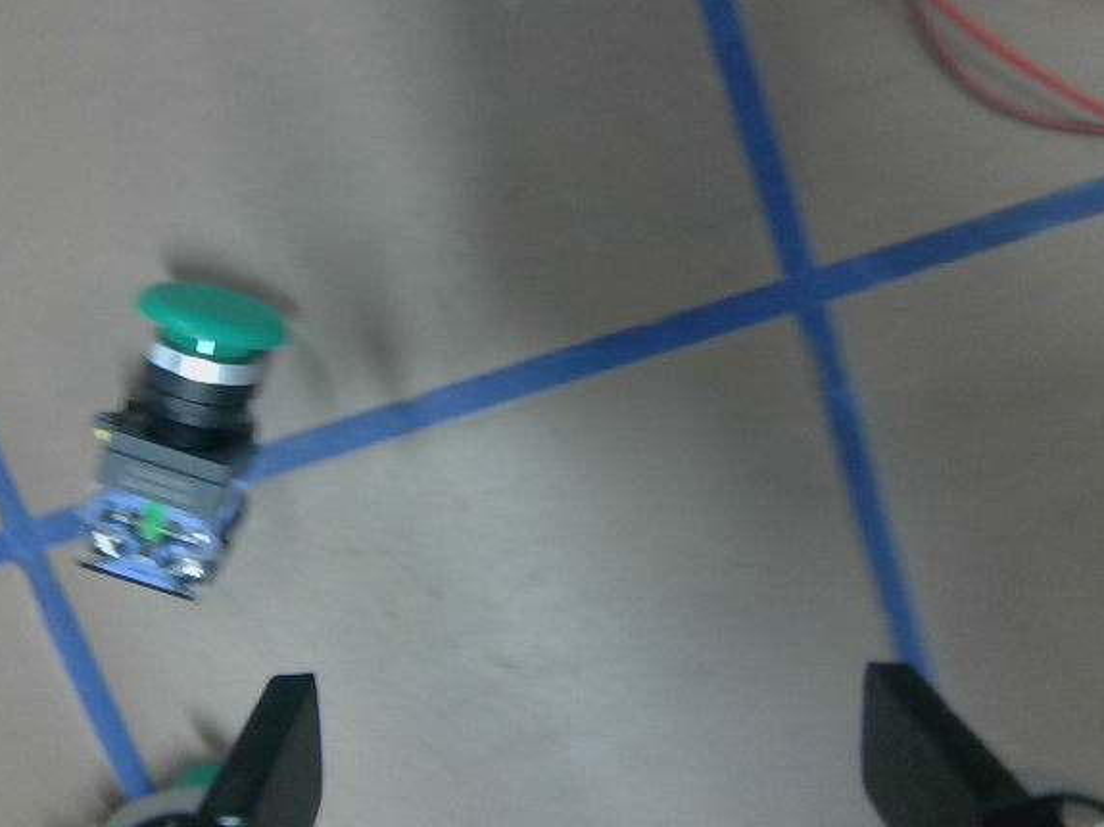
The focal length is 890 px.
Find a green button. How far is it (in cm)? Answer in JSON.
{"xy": [216, 323], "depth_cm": 22.3}
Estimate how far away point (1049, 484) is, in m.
0.270
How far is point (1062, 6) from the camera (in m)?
0.247
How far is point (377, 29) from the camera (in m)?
0.243
